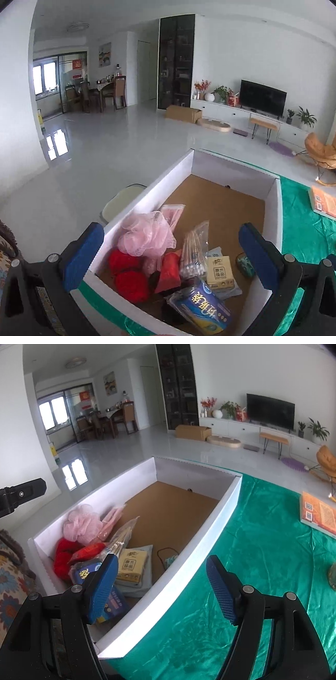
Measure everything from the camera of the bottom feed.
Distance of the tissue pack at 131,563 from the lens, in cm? 28.4 centimeters
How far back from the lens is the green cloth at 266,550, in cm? 31.4 centimeters
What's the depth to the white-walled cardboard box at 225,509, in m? 0.310 meters
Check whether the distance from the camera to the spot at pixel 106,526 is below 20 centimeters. no
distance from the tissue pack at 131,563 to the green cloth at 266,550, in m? 0.300 meters
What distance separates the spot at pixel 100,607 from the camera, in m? 0.069 meters
